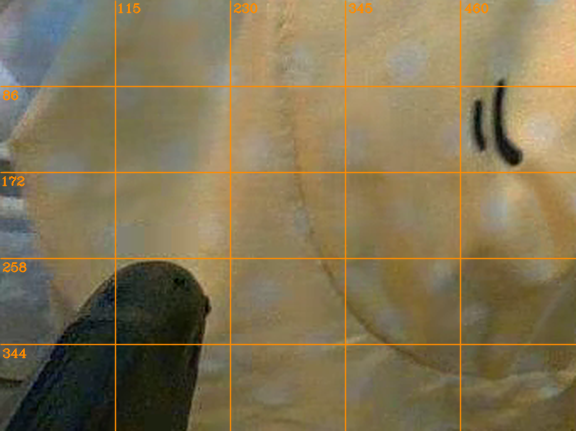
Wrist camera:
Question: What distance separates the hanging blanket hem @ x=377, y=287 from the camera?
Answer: The camera is 213 millimeters from the hanging blanket hem @ x=377, y=287.

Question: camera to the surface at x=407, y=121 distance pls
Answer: It's about 194 millimeters away.

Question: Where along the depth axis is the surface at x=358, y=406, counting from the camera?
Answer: It's roughly 240 millimeters from the lens.

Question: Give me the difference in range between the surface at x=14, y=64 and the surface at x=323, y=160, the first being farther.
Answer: It's 72 millimeters farther away.

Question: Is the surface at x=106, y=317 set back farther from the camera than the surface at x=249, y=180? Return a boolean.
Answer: False

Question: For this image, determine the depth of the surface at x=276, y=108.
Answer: The depth is 198 millimeters.

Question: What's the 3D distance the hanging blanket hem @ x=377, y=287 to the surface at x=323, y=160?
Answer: Roughly 45 millimeters in a straight line.

